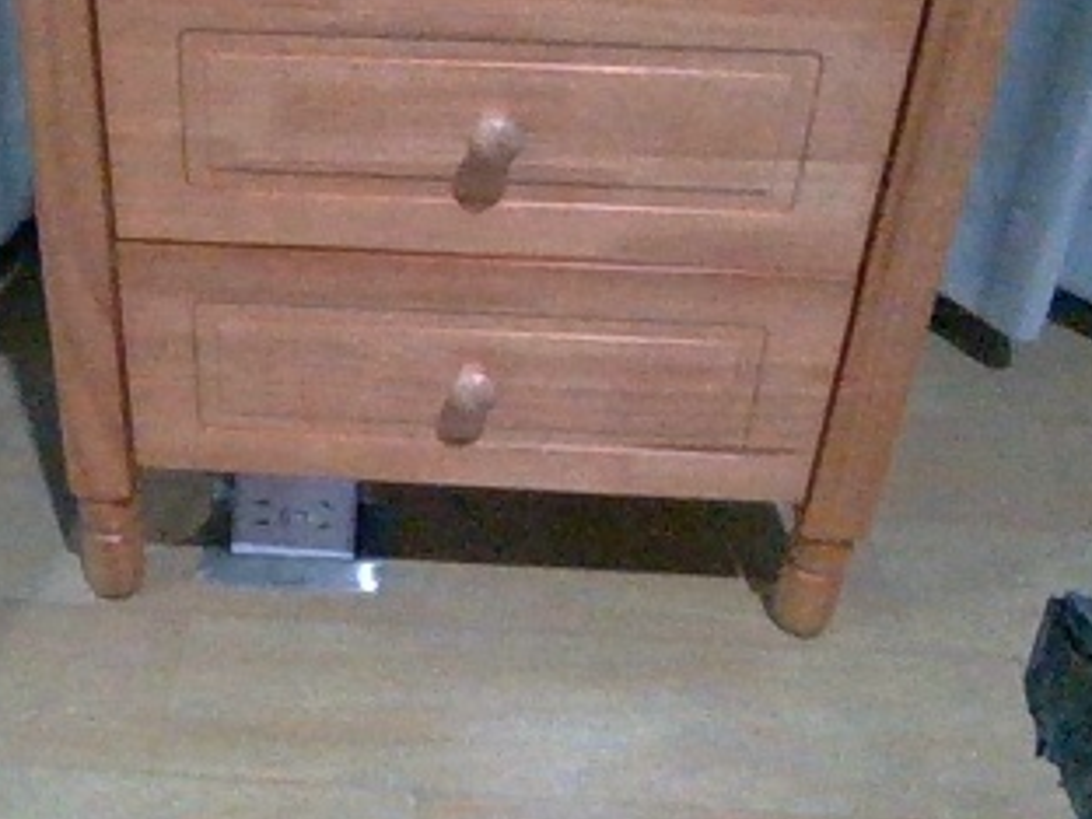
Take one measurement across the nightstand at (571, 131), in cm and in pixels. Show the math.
Actual span ≈ 41.7 cm
Edge pixels: (28, 102), (971, 154)
Span in pixels = √((971 − 28)² + (154 − 102)²) = 944 px
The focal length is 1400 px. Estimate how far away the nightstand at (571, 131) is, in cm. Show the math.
Depth = focal length × actual span ÷ span in pixels = 1400 × 41.7 ÷ 944 = 61.8 cm
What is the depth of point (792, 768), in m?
0.739
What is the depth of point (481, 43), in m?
0.608
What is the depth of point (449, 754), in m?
0.748
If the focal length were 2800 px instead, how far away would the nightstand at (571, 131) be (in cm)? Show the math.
Depth = focal length × actual span ÷ span in pixels = 2800 × 41.7 ÷ 944 = 123.7 cm
